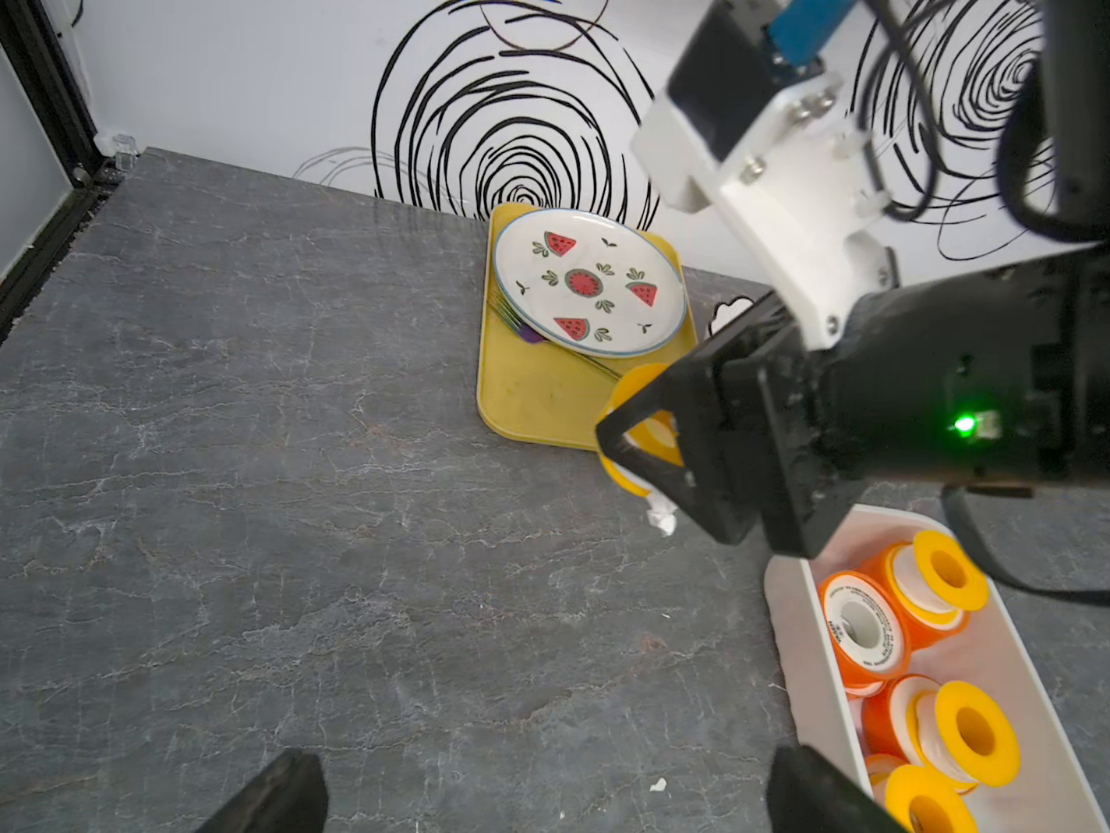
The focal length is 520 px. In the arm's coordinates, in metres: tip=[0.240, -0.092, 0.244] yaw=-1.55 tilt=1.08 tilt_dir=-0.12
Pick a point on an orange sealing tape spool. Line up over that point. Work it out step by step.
Orange sealing tape spool: at (869, 641)
Where the gripper would land: (436, 824)
Error right in the image ≈ 0.279 m
Error up in the image ≈ 0.099 m
Image right, in the arm's axes = (cos(yaw), sin(yaw)) = (cos(-1.55), sin(-1.55)) = (0.021, -1.000)
Image up, in the arm's axes = (-sin(yaw), cos(yaw)) = (1.000, 0.021)
Move = error right × image right + error up × image up = 0.279 × (0.021, -1.000) + 0.099 × (1.000, 0.021) = (0.105, -0.277) m
New position = tip + move = (0.240, -0.092) + (0.105, -0.277) = (0.345, -0.369) m
Distance to move = √(0.105² + (-0.277)²) = 0.296 m
Lined up before moving (within 0.02 m)? 0.296 ≥ 0.02, so no
